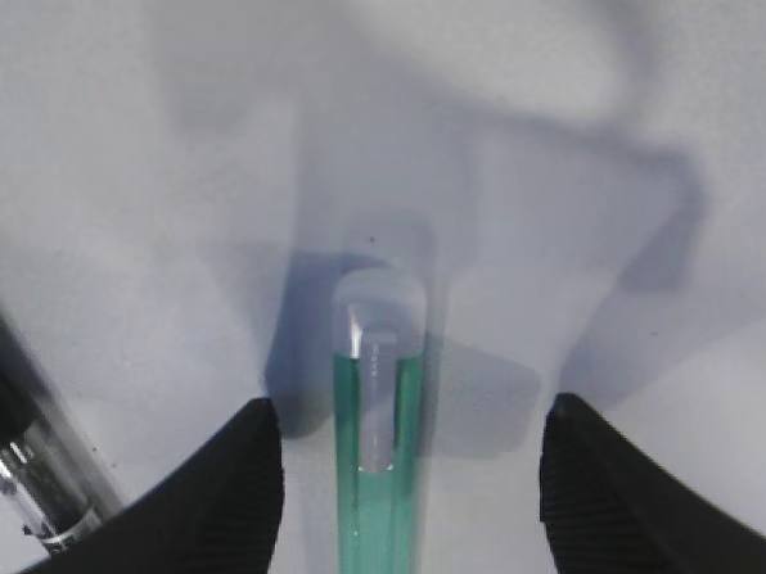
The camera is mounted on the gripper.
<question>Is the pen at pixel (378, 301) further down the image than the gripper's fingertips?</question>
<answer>no</answer>
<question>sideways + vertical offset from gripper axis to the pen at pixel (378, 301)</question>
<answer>left 5 millimetres; up 29 millimetres</answer>
